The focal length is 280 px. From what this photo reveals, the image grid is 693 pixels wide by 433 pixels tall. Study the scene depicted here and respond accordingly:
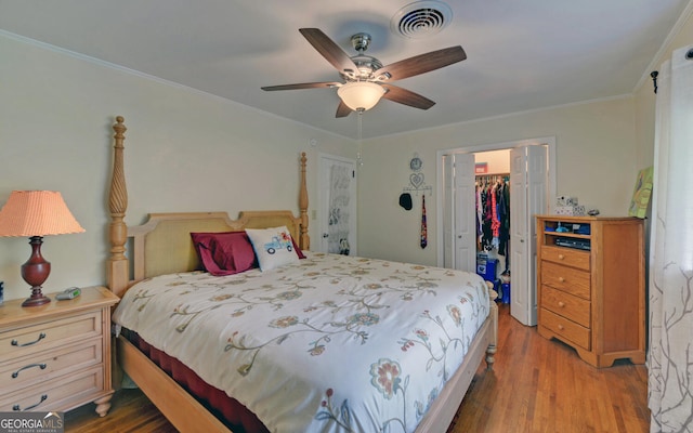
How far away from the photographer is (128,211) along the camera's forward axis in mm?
2180

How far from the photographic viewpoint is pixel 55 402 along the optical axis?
1586 millimetres

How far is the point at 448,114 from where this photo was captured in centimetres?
322

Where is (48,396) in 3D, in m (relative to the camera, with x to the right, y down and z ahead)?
(-1.66, 1.00, 1.57)

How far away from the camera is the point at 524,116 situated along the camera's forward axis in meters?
3.14

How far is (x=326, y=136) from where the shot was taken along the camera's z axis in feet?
12.8

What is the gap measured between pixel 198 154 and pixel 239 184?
0.48m

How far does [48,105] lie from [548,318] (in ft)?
14.3

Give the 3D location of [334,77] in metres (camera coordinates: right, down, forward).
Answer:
(-0.10, -1.14, 2.31)

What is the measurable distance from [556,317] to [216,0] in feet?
11.6

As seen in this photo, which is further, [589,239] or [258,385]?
[589,239]

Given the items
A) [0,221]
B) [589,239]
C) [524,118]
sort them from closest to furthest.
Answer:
1. [0,221]
2. [589,239]
3. [524,118]

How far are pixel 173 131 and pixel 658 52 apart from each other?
367 centimetres

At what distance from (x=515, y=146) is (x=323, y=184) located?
7.77 ft

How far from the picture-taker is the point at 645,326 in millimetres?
2318

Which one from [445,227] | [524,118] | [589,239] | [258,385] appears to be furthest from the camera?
[445,227]

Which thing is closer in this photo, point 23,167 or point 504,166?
point 23,167

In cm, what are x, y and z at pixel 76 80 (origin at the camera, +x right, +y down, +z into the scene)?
(-189, -95, 197)

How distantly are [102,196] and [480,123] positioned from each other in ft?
12.5

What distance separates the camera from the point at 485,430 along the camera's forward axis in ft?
5.29

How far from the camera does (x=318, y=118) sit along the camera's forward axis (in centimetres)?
336

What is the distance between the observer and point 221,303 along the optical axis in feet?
4.93

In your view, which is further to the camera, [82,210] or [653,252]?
[82,210]
